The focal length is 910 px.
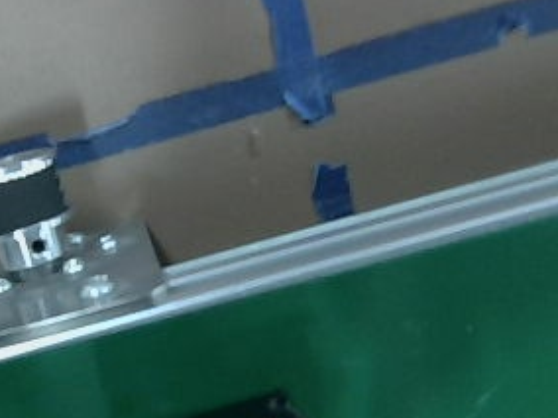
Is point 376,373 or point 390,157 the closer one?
point 376,373

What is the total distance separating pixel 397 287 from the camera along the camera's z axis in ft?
0.548

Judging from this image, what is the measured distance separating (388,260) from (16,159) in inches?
2.98

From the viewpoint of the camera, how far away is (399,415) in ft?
0.565

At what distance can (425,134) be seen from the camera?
0.236 metres

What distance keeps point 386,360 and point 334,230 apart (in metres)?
0.029

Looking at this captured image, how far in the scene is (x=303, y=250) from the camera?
0.174 meters

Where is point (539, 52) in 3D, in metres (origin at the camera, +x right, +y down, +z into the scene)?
(0.063, -0.038, 0.239)

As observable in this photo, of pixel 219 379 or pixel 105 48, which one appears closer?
pixel 219 379

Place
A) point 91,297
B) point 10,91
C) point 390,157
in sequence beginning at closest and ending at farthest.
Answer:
point 91,297 < point 10,91 < point 390,157

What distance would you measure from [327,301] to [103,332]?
4.0 centimetres

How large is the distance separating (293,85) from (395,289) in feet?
0.248

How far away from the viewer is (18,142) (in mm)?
212

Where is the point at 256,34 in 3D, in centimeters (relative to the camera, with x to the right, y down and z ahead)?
(-0.6, -4.1, 22.1)

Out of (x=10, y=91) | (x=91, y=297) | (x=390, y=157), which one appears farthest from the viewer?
(x=390, y=157)

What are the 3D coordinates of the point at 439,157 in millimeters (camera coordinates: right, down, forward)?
(40, -13, 238)

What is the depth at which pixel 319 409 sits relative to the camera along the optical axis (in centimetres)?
16.8

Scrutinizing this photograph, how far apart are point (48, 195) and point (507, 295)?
8.9 cm

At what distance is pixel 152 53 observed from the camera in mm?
216

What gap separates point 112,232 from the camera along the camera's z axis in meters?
0.218

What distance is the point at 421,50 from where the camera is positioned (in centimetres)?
23.2

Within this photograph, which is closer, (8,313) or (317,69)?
(8,313)
